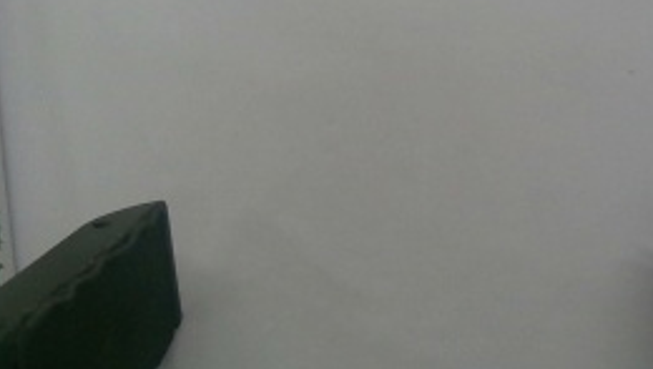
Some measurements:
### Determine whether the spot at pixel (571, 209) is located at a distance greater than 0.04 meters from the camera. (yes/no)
yes

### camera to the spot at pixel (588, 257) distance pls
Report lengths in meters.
~0.096 meters

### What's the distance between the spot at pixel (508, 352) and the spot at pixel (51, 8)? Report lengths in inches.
~5.0 inches

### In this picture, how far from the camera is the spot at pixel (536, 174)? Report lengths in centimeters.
~10.5 centimeters

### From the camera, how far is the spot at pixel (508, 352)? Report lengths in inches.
~3.5 inches

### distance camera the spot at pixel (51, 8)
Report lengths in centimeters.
~13.7 centimeters

